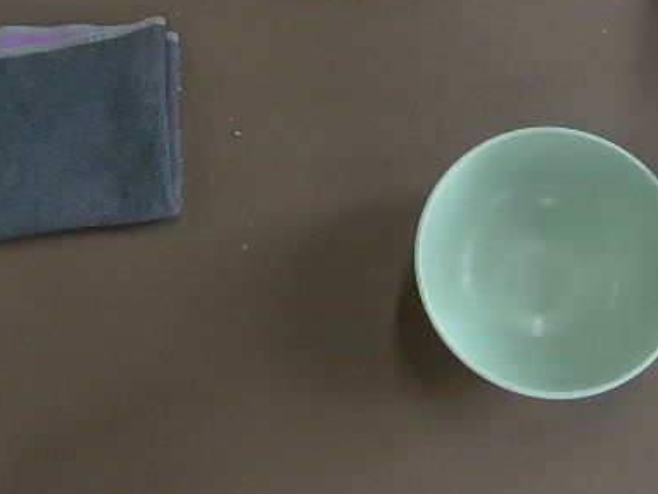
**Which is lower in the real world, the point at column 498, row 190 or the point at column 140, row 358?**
The point at column 140, row 358.

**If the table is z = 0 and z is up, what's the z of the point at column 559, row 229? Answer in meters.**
0.016 metres.

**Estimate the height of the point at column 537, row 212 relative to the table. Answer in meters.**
0.019 metres.

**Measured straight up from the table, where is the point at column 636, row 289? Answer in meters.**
0.035 metres.

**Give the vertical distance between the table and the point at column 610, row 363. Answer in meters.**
0.046 metres.

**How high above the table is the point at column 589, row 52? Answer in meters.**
0.000 metres.

